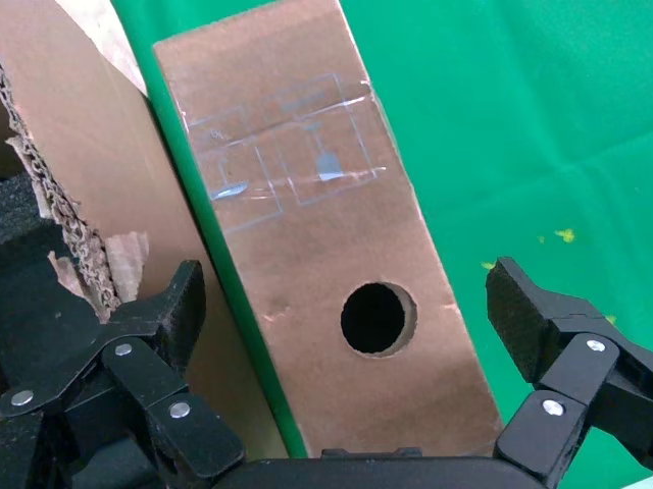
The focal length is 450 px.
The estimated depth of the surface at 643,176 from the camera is 37.4 cm.
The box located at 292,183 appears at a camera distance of 13.9 cm.
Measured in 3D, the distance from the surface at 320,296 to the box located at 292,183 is 3.6 cm.
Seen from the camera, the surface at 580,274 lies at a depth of 37.5 cm.
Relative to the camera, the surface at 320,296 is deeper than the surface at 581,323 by 2.2 cm.
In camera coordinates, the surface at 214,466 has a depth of 7.4 cm.
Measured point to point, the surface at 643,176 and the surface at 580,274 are 9.7 cm apart.
